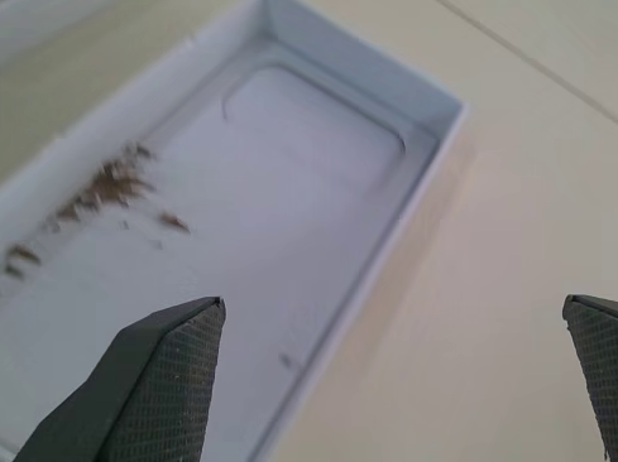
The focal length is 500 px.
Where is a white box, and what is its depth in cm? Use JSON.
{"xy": [298, 142], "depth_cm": 22.0}
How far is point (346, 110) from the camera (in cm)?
23.5
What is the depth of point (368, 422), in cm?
16.3
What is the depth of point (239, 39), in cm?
23.9
